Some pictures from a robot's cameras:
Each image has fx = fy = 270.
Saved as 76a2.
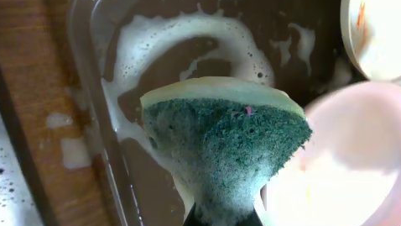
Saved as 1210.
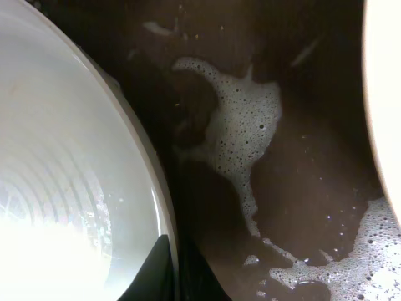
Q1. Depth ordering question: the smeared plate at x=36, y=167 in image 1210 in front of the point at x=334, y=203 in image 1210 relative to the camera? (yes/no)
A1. no

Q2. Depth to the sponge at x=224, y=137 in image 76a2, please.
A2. ~79 mm

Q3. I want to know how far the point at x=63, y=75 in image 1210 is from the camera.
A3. ~94 mm

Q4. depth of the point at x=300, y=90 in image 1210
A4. ~77 mm

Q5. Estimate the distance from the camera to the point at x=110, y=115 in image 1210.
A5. ~93 mm

